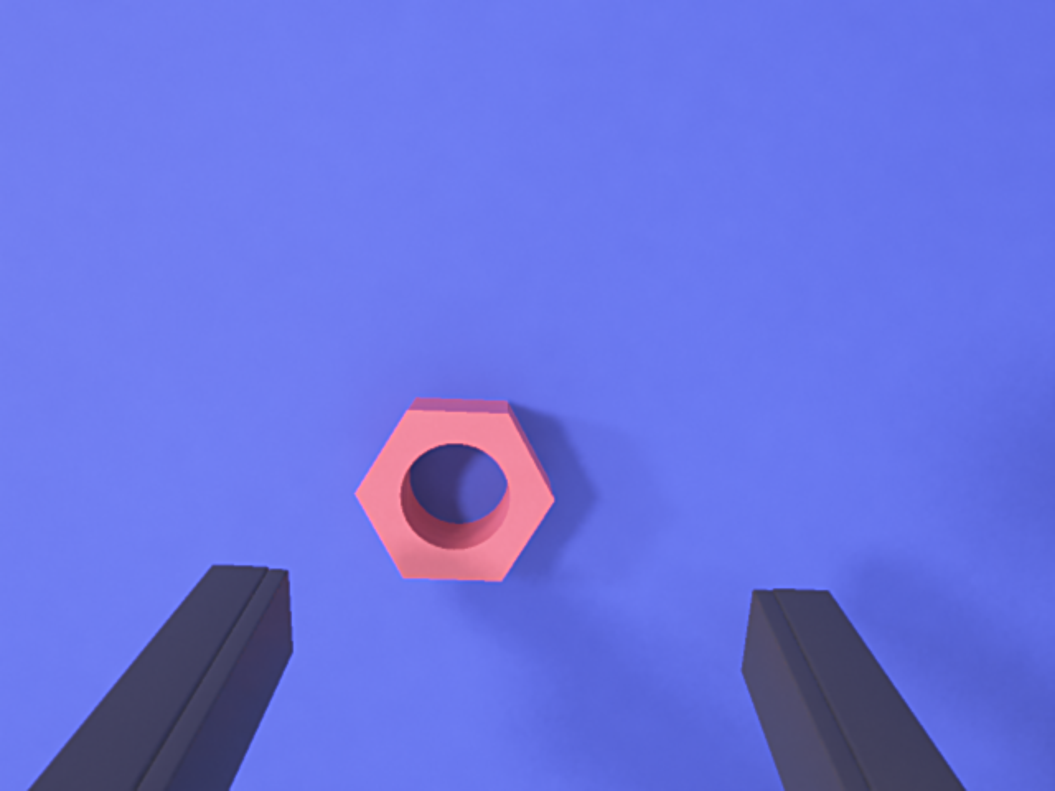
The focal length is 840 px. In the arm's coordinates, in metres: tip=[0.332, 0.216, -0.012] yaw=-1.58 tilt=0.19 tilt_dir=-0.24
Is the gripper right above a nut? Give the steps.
Nut: at (442, 539)
Where the gripper would land: (513, 543)
Error right in the image ~ -0.011 m
Error up in the image ~ -0.001 m
Image right, in the arm's axes = (cos(yaw), sin(yaw)) = (cos(-1.58), sin(-1.58)) = (-0.009, -1.000)
Image up, in the arm's axes = (-sin(yaw), cos(yaw)) = (1.000, -0.009)
Move = error right * image right + error up * image up = -0.011 * (-0.009, -1.000) + (-0.001) * (1.000, -0.009) = (-0.001, 0.011) m
New position = tip + move = (0.332, 0.216) + (-0.001, 0.011) = (0.331, 0.227) m
Length of the move = sqrt((-0.001)**2 + 0.011**2) = 0.011 m
Lined up (within 0.02 m)? 0.011 < 0.02, so yes
